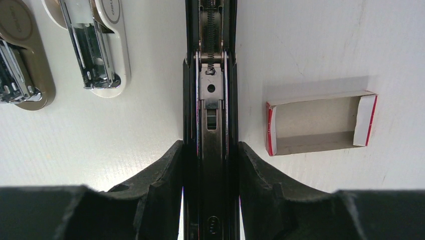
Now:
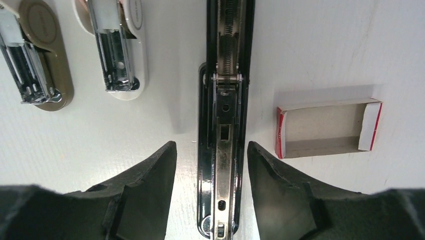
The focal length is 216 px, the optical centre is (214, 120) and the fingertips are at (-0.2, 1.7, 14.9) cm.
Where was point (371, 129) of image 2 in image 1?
[366, 124]
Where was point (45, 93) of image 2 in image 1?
[23, 92]
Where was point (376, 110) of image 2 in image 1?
[371, 103]
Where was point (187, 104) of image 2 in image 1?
[171, 100]
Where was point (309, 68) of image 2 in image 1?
[299, 60]
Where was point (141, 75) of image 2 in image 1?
[121, 71]
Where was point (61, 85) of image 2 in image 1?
[41, 84]
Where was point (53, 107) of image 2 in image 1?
[34, 106]
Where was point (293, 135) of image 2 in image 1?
[284, 131]
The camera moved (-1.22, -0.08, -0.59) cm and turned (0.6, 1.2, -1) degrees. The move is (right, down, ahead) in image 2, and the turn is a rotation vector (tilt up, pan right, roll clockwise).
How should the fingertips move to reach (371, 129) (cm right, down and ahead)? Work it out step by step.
Same point in image 1: (366, 124)
Lens distortion: small
Without the rotation = (366, 124) rotated by (-0.6, -1.2, 1) degrees = (359, 129)
Disparity in x = 359 - 371 = -12 px
Pixels from centre = 359 - 214 = 145 px
Depth = (focal length * move right - pixels from centre * move ahead) / disparity = (216 * (-1.22) - 145 * (-0.59)) / (-12) = (-263.52 - (-85.55)) / (-12) = -177.97 / (-12) = 14.8 cm
Right of the camera: about 10.9 cm
Down from the camera: about 0.7 cm
From the fingertips = (right, down, depth) - fingertips = (10.9, 0.7, 14.8) - (-0.2, 1.7, 14.9) = (11.1, -1.0, -0.1) cm
Is that point where the fingertips would close? no
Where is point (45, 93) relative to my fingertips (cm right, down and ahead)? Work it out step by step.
Same point in image 1: (23, 92)
Lens distortion: small
Without the rotation = (23, 92) rotated by (-0.6, -1.2, 1) degrees = (16, 90)
Disparity in x = 16 - 45 = -29 px
Pixels from centre = 16 - 214 = -198 px
Depth = (focal length * move right - pixels from centre * move ahead) / disparity = (216 * (-1.22) - (-198) * (-0.59)) / (-29) = (-263.52 - 116.82) / (-29) = -380.34 / (-29) = 13.1 cm
Right of the camera: about -10.4 cm
Down from the camera: about -1.6 cm
From the fingertips = (right, down, depth) - fingertips = (-10.4, -1.6, 13.1) - (-0.2, 1.7, 14.9) = (-10.2, -3.3, -1.8) cm
Is that point where the fingertips would close? no
